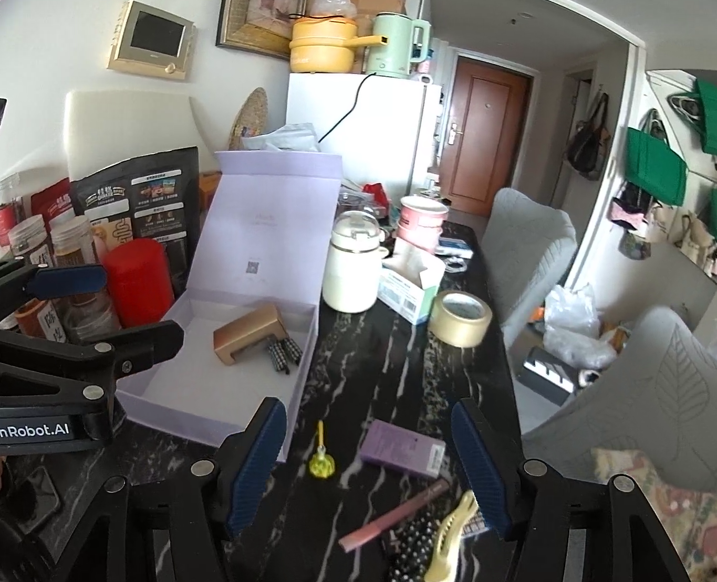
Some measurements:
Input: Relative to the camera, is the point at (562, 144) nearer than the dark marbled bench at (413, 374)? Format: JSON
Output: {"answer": false}
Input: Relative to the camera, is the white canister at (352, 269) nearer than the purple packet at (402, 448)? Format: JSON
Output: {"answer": false}
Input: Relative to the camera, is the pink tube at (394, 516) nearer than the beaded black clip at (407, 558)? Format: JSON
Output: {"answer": false}
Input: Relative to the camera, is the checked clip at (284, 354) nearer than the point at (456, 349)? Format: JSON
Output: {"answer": true}
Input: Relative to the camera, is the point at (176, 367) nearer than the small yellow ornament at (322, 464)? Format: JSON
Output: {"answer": false}
